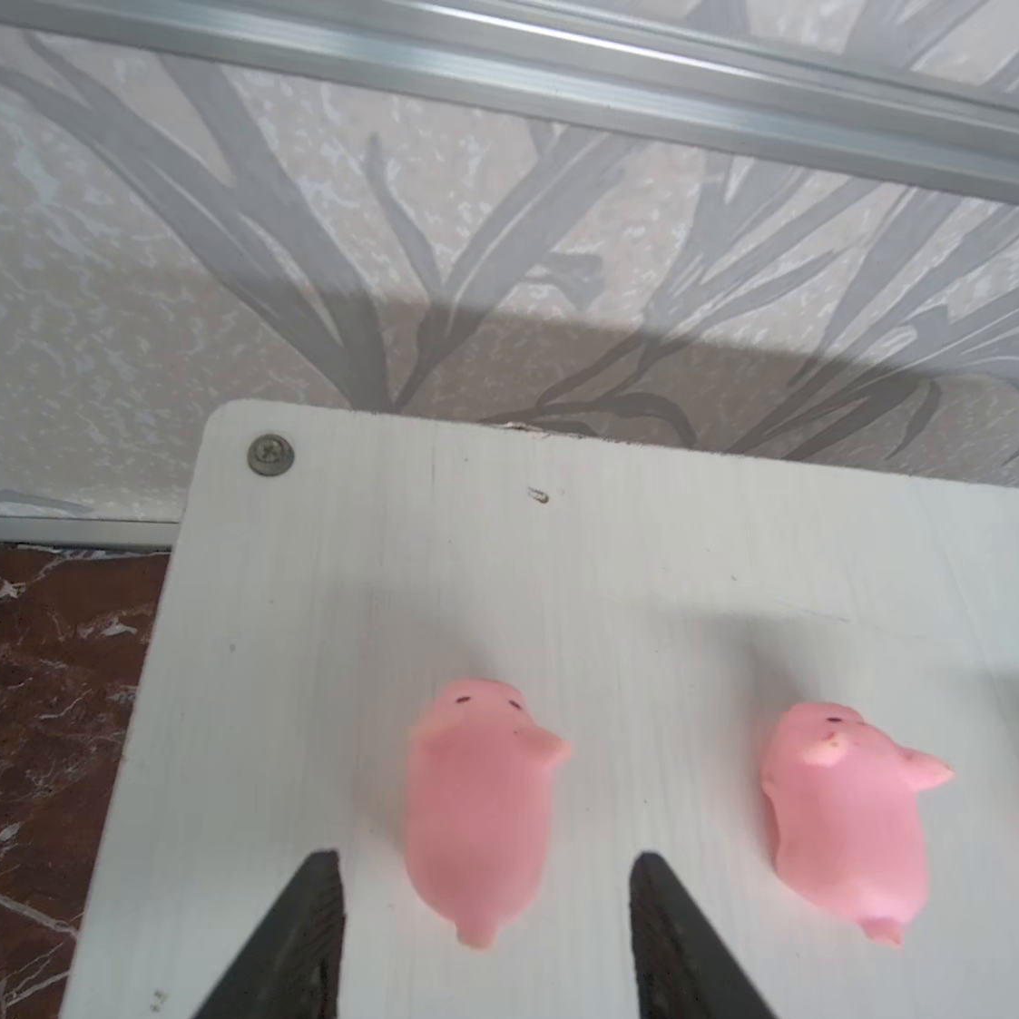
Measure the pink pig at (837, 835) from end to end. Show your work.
Actual size ≈ 3.9 cm
Opposite edges: (803, 896), (892, 741)
Apparent size = sqrt((892 - 803)^2 + (896 - 741)^2) = 179 px
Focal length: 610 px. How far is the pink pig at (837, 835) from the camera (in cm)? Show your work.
Distance = focal length * actual size / apparent size = 610 * 3.9 / 179 = 13.3 cm
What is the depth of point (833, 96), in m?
0.266
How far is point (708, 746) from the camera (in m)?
0.161
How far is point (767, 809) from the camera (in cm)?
15.7
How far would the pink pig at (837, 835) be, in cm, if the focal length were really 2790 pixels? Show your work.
Distance = focal length * actual size / apparent size = 2790 * 3.9 / 179 = 60.8 cm
